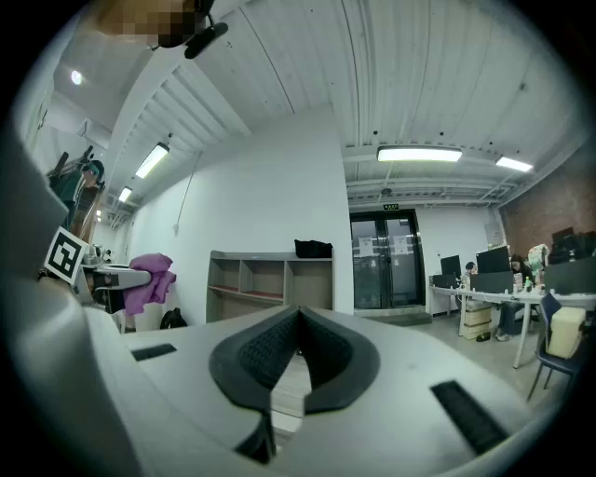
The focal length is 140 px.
please estimate depth for point (235, 194)
Roughly is fine. Say it as you would aloud.
Answer: one hundred twenty-one centimetres
What is the depth value of point (341, 219)? Roughly is fine. Say it as you would aloud.
Answer: eighty-four centimetres
Measure point (360, 325) to point (235, 194), straight line. Roughly is fine. Say it as you would aloud.
Answer: one hundred thirty-seven centimetres
Between point (299, 259) and point (259, 206), what's closest to the camera?
Answer: point (299, 259)
Figure out whether point (360, 325) or point (346, 233) is nearer the camera.
Answer: point (360, 325)
For this image, determine the depth of point (414, 140). Roughly is fine. Say it as you would aloud.
Answer: one hundred forty-three centimetres
How far apart, point to point, are point (414, 140) and point (341, 219)? Roughly is fine. Say it as you would aloud.
Answer: one hundred ninety-nine centimetres
Estimate, in the real 3D scene, the distance from point (259, 206) to point (346, 233). Roughly is fine. Say it as you would aloud.
Answer: sixty-nine centimetres
